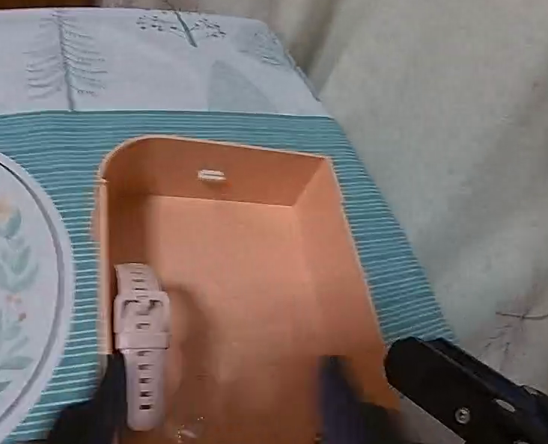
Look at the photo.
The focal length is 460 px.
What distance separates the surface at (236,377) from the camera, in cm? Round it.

22 cm

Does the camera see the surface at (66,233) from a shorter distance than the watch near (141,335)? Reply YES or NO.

NO

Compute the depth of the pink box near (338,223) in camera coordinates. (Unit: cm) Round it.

26 cm

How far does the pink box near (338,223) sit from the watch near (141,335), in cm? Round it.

13 cm

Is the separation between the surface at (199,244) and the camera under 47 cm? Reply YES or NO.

YES

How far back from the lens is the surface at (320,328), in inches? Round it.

10 in

